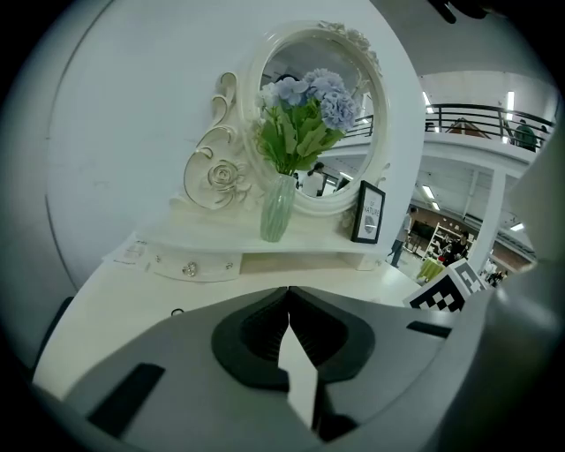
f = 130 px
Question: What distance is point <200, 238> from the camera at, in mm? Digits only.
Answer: 197

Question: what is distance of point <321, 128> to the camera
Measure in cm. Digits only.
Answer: 14.5

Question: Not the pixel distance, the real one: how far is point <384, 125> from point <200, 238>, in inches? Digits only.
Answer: 26.7

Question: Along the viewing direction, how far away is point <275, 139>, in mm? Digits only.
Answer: 195

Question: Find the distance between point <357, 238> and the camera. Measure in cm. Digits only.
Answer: 40.5

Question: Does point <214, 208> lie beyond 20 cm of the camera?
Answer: yes

